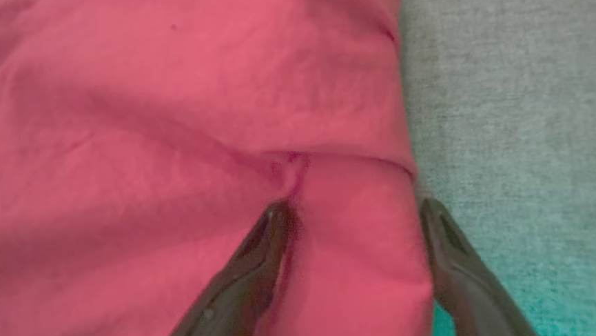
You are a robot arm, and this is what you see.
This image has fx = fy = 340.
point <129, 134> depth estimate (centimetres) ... 10.7
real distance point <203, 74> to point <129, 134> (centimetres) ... 3.5
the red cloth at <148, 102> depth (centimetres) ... 9.4
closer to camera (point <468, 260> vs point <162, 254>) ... point <468, 260>
